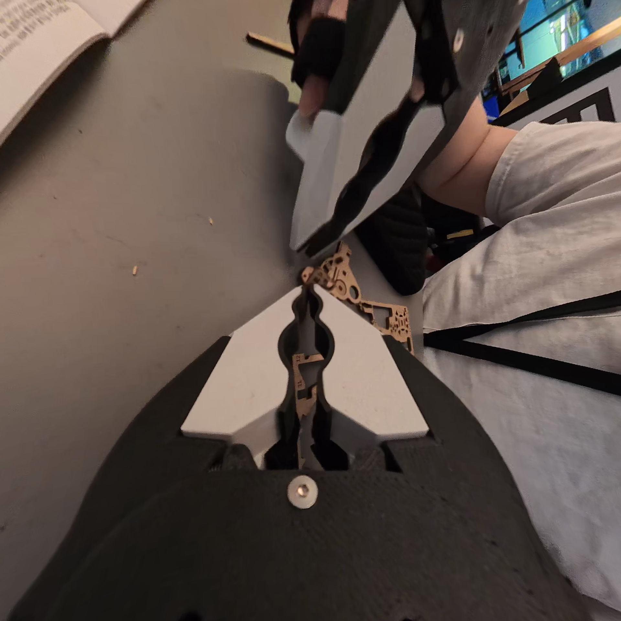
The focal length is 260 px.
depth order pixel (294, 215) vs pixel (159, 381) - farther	pixel (294, 215)
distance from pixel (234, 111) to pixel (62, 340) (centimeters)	13.9
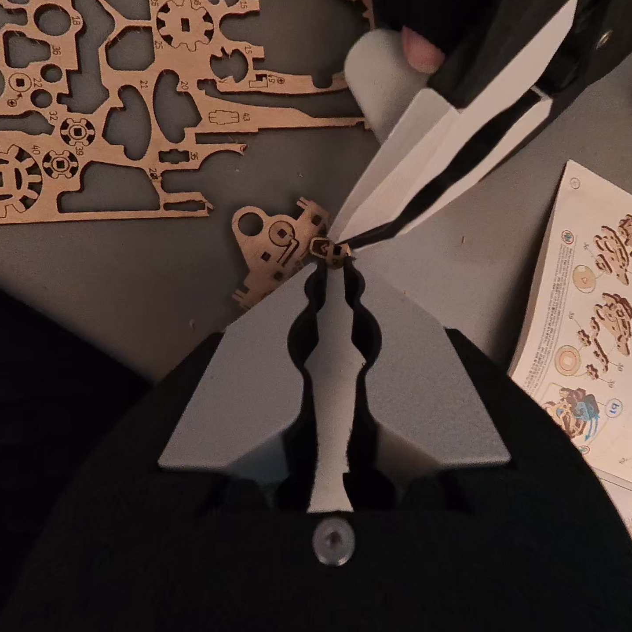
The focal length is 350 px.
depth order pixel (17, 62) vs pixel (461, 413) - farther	pixel (17, 62)
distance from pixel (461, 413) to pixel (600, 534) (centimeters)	2.7
